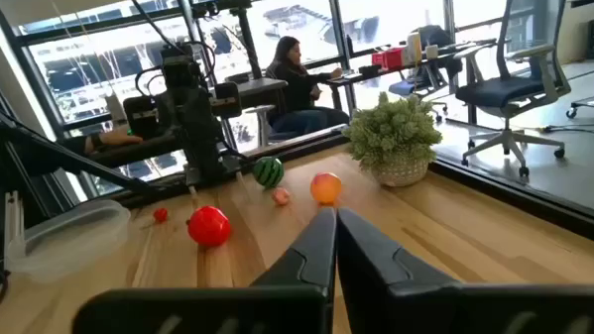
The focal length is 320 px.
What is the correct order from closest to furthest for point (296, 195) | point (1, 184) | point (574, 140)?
point (296, 195) < point (1, 184) < point (574, 140)

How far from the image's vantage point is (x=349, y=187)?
0.574 meters

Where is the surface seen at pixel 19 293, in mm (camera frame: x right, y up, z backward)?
(-406, -185, -481)

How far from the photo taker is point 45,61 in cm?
310.3

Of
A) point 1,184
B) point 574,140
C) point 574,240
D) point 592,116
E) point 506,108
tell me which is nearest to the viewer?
point 574,240

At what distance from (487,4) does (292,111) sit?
10.062 feet

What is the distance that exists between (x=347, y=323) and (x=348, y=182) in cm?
32.0

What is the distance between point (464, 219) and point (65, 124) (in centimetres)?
385.0

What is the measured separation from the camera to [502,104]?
2.304 m

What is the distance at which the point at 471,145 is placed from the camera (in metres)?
2.965

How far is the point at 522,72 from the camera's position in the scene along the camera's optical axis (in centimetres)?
249.9

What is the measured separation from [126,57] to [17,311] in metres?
3.362

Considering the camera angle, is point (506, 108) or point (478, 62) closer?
point (506, 108)

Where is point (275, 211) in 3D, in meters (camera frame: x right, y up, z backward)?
(-0.036, -0.075, -0.548)

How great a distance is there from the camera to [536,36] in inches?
86.52

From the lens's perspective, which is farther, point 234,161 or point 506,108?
point 506,108

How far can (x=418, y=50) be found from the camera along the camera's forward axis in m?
3.017

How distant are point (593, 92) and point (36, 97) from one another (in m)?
5.611

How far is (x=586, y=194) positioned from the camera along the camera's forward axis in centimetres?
190.2

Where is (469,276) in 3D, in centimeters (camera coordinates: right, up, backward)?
(17.8, -11.3, -32.5)

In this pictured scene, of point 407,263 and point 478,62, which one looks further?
point 478,62

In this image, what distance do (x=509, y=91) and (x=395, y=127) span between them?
233.8 cm

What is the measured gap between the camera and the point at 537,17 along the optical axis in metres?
2.168
